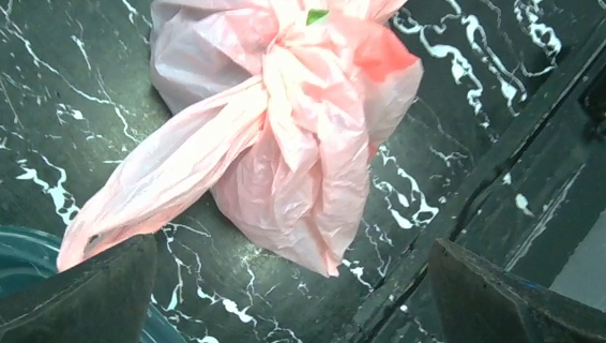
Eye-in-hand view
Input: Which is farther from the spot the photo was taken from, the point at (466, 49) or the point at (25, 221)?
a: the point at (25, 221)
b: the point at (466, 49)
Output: b
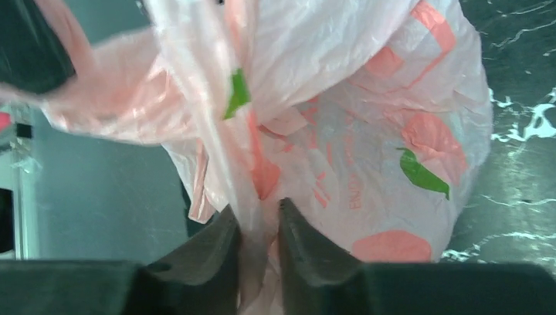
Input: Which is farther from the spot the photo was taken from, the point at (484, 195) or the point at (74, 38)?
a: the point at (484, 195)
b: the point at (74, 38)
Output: a
